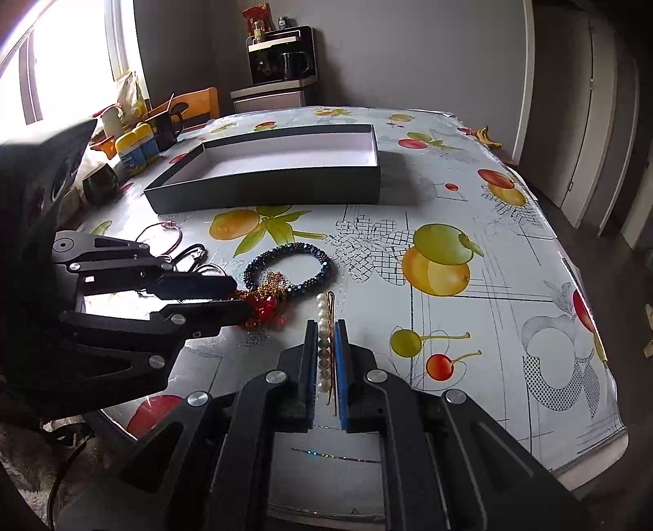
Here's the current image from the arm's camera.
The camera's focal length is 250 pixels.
viewer distance to the point at (458,74) - 952 mm
the pearl clip located at (325,347) → the point at (214,224) length - 198 mm
distance from camera to the point at (214,224) - 248 mm
